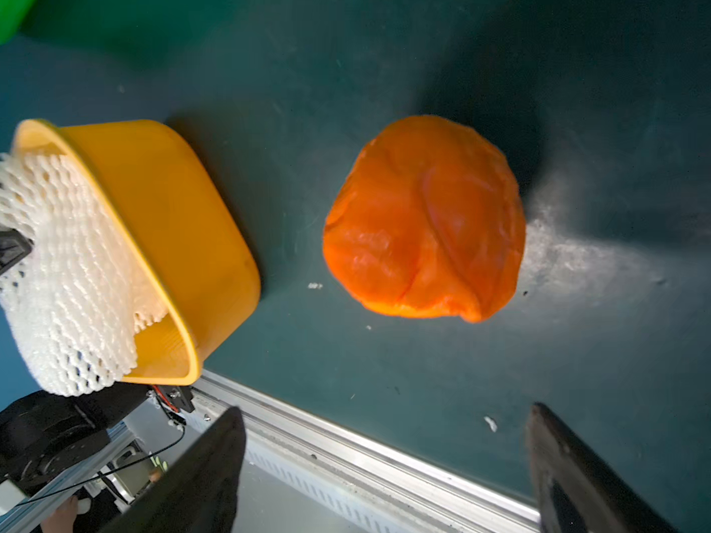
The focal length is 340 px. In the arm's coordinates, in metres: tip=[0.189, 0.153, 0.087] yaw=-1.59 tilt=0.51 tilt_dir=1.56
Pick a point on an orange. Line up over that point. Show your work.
Orange: pixel (425, 226)
Where the gripper would land: (465, 278)
Gap right in the image ≈ 0.001 m
Gap up in the image ≈ 0.050 m
Image right, in the arm's axes = (cos(yaw), sin(yaw)) = (cos(-1.59), sin(-1.59)) = (-0.019, -1.000)
Image up, in the arm's axes = (-sin(yaw), cos(yaw)) = (1.000, -0.019)
Move = gap right × image right + gap up × image up = 0.001 × (-0.019, -1.000) + 0.050 × (1.000, -0.019) = (0.050, -0.002) m
Goal = tip + move = (0.189, 0.153) + (0.050, -0.002) = (0.239, 0.151) m
Distance to move = √(0.050² + (-0.002)²) = 0.050 m
Lined up before the move (within 0.02 m)? 0.050 ≥ 0.02, so no
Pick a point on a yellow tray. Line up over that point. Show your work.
Yellow tray: pixel (144, 170)
Where the gripper would land: (465, 278)
Gap right in the image ≈ -0.171 m
Gap up in the image ≈ 0.036 m
Image right, in the arm's axes = (cos(yaw), sin(yaw)) = (cos(-1.59), sin(-1.59)) = (-0.019, -1.000)
Image up, in the arm's axes = (-sin(yaw), cos(yaw)) = (1.000, -0.019)
Move = gap right × image right + gap up × image up = -0.171 × (-0.019, -1.000) + 0.036 × (1.000, -0.019) = (0.039, 0.170) m
Goal = tip + move = (0.189, 0.153) + (0.039, 0.170) = (0.228, 0.323) m
Distance to move = √(0.039² + 0.170²) = 0.174 m
Lined up before the move (within 0.02 m)? 0.174 ≥ 0.02, so no
